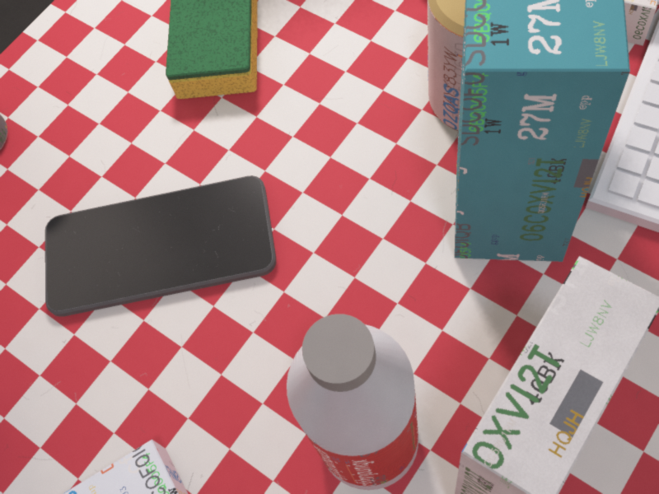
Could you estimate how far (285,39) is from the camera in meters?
0.631

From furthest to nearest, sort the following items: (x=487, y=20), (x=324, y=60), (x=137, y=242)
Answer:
(x=324, y=60), (x=137, y=242), (x=487, y=20)

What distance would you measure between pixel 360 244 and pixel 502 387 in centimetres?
24.2

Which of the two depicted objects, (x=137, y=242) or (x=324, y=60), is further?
(x=324, y=60)

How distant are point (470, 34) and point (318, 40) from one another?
0.282 metres

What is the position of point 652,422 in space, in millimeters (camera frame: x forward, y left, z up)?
(473, -191, -104)

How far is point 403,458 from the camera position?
43.4cm

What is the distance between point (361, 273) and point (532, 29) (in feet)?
0.733

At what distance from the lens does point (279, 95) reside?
23.92 inches

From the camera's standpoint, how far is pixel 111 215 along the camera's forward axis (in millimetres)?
569

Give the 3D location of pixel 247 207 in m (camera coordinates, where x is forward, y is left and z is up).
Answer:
(0.559, 0.057, 0.028)

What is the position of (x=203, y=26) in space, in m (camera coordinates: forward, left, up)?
(0.606, 0.095, 0.167)

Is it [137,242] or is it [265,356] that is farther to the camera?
[137,242]

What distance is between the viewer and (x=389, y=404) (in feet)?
1.175

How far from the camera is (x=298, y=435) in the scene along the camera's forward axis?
0.495 metres

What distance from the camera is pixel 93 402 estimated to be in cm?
51.9

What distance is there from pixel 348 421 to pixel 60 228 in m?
0.308

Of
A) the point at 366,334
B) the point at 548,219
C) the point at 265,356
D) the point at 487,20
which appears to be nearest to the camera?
the point at 366,334

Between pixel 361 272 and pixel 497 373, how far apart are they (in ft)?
0.364

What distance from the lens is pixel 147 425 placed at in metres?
0.509

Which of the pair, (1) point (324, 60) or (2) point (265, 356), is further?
(1) point (324, 60)

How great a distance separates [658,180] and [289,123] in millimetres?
260

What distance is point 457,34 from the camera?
18.94 inches
